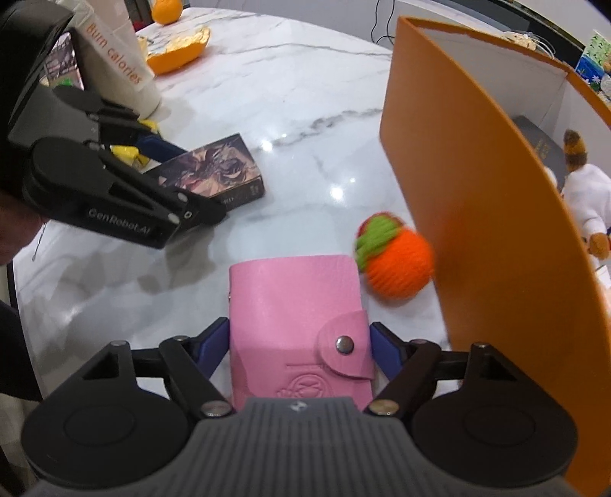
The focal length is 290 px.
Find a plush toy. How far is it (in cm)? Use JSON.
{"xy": [393, 256], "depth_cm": 14.3}
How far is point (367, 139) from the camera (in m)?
0.237
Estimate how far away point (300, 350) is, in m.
0.117
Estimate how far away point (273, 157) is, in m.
0.232
